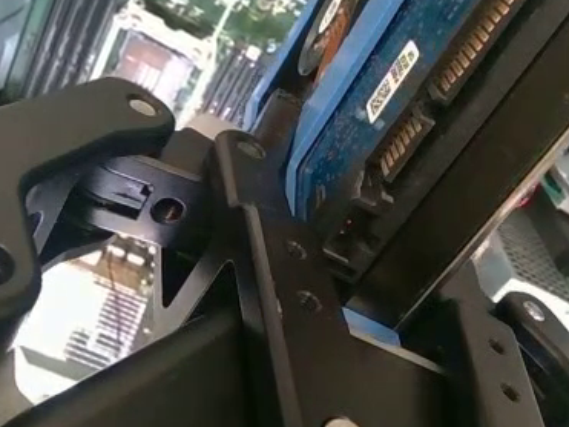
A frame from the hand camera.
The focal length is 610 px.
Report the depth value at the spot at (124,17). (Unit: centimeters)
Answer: Its depth is about 42.6 centimeters.
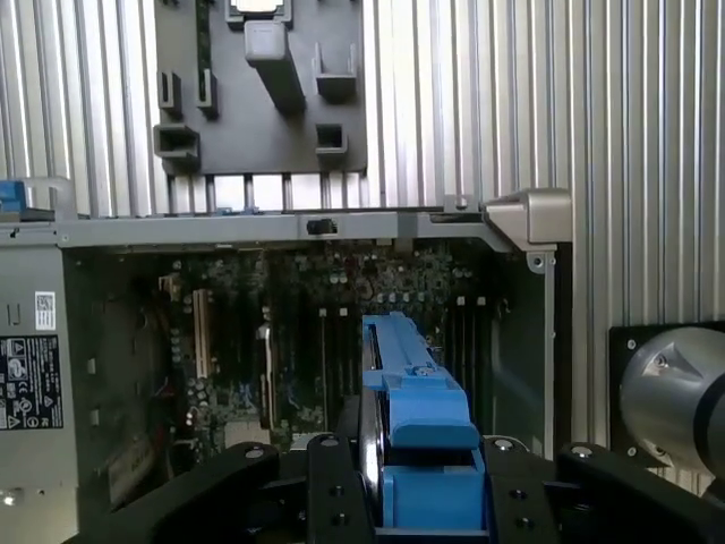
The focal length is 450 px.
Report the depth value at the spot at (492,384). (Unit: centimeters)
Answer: Its depth is about 45.8 centimeters.
